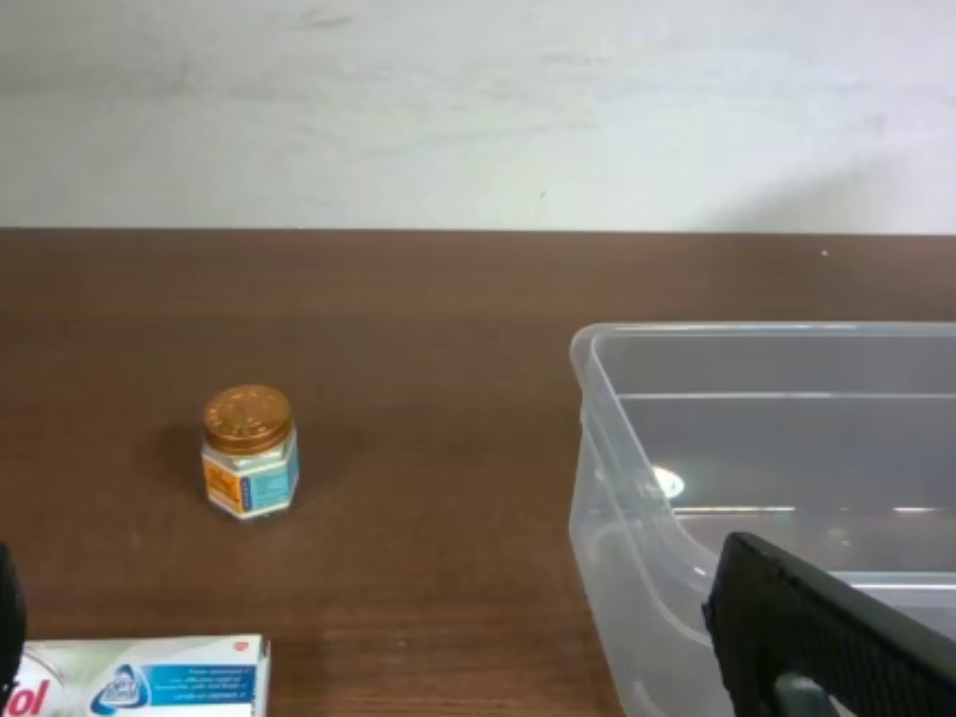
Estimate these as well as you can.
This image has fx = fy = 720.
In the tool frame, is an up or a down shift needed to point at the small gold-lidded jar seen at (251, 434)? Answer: Go down.
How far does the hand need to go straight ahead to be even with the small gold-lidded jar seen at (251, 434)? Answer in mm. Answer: Around 193 mm forward.
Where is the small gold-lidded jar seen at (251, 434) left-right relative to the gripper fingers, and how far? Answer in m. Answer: I'd say 0.055 m left.
